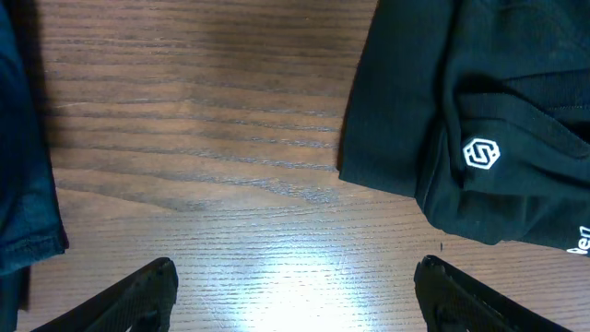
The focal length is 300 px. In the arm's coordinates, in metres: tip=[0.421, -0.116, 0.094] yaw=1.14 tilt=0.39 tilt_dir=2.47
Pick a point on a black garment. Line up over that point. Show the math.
Black garment: pixel (474, 73)
Spot straight below the gripper: (281, 205)
Error right in the picture ~ 0.119 m
Error up in the picture ~ 0.084 m
Picture right, in the arm's axes = (cos(yaw), sin(yaw)) = (cos(1.14), sin(1.14)) = (0.418, 0.909)
Picture up, in the arm's axes = (-sin(yaw), cos(yaw)) = (-0.909, 0.418)
Move = error right * picture right + error up * picture up = 0.119 * (0.418, 0.909) + 0.084 * (-0.909, 0.418) = (-0.027, 0.143) m
Goal = tip + move = (0.421, -0.116) + (-0.027, 0.143) = (0.394, 0.027) m
Length of the move = sqrt((-0.027)**2 + 0.143**2) = 0.146 m
Lined up already (within 0.02 m)? 0.146 >= 0.02, so no
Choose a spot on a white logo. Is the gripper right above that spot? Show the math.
White logo: pixel (482, 150)
Spot straight below the gripper: (281, 205)
Error right in the picture ~ 0.110 m
Error up in the picture ~ 0.038 m
Picture right, in the arm's axes = (cos(yaw), sin(yaw)) = (cos(1.14), sin(1.14)) = (0.418, 0.909)
Picture up, in the arm's axes = (-sin(yaw), cos(yaw)) = (-0.909, 0.418)
Move = error right * picture right + error up * picture up = 0.110 * (0.418, 0.909) + 0.038 * (-0.909, 0.418) = (0.011, 0.116) m
Goal = tip + move = (0.421, -0.116) + (0.011, 0.116) = (0.432, 0.000) m
Length of the move = sqrt(0.011**2 + 0.116**2) = 0.117 m
Lined up (within 0.02 m)? 0.117 >= 0.02, so no
